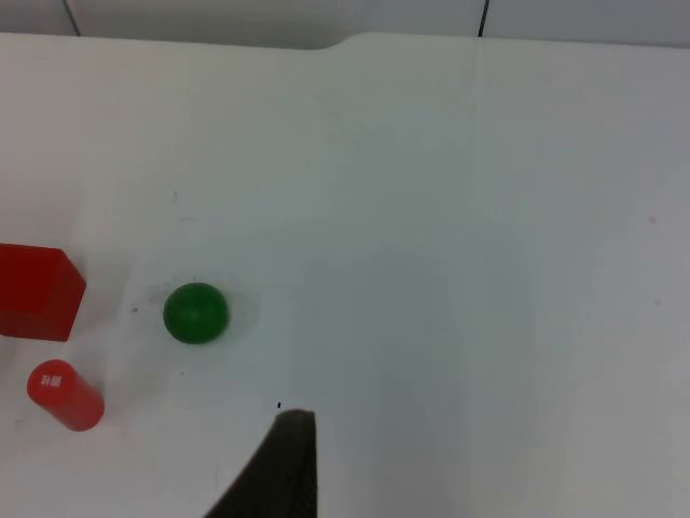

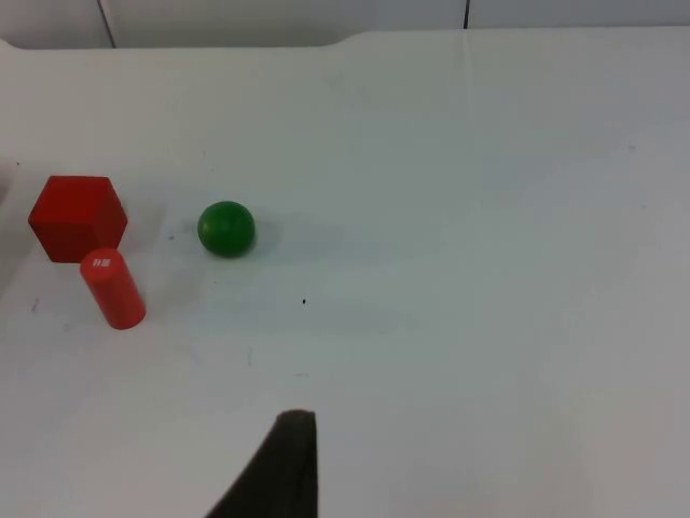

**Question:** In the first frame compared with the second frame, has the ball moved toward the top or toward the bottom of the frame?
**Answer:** toward the bottom

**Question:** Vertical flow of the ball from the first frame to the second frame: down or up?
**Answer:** up

